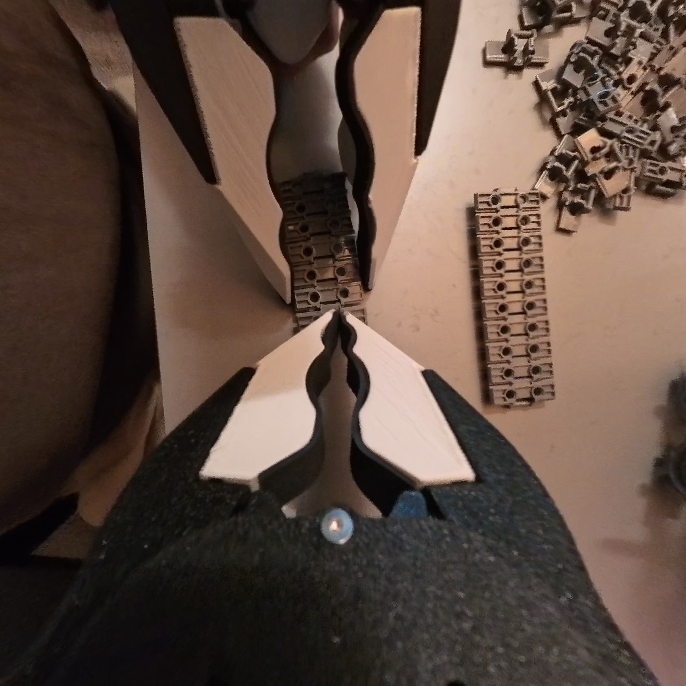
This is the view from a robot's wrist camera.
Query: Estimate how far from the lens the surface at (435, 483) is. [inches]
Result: About 2.5 in.
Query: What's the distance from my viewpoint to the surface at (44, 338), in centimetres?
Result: About 13.4 cm.
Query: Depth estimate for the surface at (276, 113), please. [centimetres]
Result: About 9.5 cm.
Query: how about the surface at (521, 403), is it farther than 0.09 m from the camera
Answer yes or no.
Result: Yes.
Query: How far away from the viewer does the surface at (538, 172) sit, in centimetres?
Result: About 17.1 cm.
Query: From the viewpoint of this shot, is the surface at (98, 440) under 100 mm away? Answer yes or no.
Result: No.
